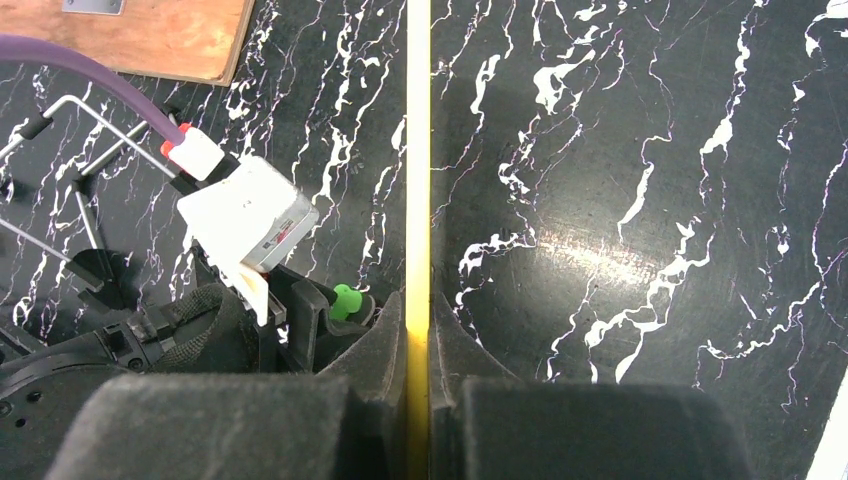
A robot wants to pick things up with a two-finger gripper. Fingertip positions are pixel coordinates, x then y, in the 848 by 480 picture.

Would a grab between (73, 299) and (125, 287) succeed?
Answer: Yes

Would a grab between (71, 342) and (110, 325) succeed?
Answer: No

